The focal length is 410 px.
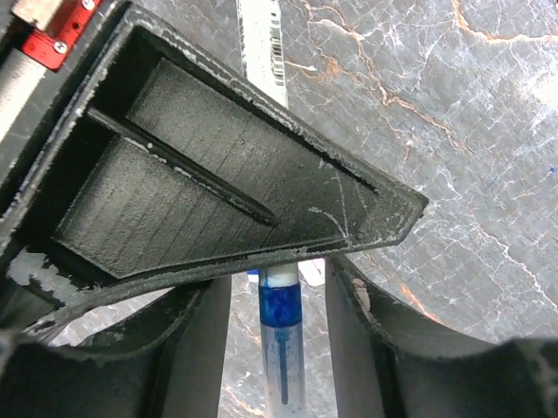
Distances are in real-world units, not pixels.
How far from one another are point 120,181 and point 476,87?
0.808 feet

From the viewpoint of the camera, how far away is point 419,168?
0.982 ft

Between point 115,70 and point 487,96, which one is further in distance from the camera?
point 487,96

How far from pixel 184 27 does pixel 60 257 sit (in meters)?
0.278

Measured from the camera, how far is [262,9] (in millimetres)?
120

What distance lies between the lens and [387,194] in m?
0.105

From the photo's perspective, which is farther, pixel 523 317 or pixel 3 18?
pixel 523 317

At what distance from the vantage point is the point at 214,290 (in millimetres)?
110

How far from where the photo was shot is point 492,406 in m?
0.036

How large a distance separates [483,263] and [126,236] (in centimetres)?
28.5

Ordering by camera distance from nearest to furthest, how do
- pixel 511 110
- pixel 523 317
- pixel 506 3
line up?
pixel 506 3 → pixel 511 110 → pixel 523 317

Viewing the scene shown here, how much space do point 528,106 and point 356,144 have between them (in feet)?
0.376

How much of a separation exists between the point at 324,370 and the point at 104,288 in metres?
0.360

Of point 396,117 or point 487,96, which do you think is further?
point 396,117

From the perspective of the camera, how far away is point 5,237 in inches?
3.42

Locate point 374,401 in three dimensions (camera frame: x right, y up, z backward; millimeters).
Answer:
(16, -31, -67)

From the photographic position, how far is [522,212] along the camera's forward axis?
0.932ft

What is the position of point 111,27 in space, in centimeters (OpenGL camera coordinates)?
(-3.3, 3.6, -8.1)

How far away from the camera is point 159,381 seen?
6.1cm

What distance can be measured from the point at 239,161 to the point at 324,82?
22.0 cm

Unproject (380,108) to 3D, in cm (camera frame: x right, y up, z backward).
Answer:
(7.3, 7.2, -29.4)

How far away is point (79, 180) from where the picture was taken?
0.098 metres

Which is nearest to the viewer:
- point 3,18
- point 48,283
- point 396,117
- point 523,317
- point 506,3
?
point 3,18
